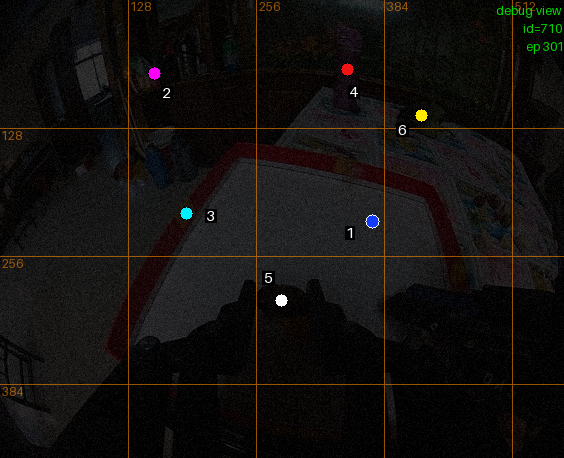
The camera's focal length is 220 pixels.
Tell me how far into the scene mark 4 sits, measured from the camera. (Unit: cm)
38.1 centimetres
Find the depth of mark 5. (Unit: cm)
10.9 centimetres
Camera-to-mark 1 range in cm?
21.2 centimetres
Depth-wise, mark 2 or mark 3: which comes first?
mark 3
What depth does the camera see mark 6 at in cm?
35.4 centimetres
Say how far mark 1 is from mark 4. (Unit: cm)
41.1 centimetres
